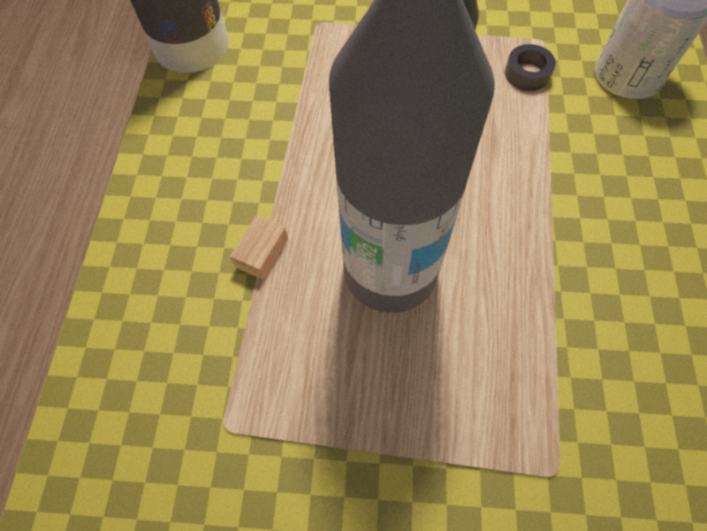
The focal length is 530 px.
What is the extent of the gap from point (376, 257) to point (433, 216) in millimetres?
66

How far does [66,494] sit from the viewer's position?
1.354 ft

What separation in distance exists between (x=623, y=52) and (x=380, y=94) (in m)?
0.409

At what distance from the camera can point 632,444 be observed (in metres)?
0.421

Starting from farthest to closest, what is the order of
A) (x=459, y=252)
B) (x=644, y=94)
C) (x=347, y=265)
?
(x=644, y=94), (x=459, y=252), (x=347, y=265)

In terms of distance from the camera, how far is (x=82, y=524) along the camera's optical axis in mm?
403

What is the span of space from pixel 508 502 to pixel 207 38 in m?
0.541

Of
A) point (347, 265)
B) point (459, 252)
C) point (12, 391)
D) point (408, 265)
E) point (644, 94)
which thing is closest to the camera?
point (408, 265)

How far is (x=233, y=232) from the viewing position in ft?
1.681

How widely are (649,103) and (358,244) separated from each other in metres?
0.407

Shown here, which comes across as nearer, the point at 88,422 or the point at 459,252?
the point at 88,422

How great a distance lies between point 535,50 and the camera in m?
0.580

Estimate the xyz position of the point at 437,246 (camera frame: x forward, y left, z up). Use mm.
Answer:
(377, -60, 14)

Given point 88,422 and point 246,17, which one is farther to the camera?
point 246,17

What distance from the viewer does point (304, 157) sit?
0.546 meters

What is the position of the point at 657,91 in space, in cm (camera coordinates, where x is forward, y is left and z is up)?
(57.0, -32.8, 18.7)

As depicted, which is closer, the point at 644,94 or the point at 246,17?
the point at 644,94

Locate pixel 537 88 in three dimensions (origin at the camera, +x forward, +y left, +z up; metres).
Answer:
(0.578, -0.202, 0.193)

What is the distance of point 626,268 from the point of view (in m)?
0.488

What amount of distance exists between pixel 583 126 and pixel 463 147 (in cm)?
35.1

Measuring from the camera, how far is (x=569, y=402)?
1.433ft

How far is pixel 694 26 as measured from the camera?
0.488 metres

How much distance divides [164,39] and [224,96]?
3.24 inches
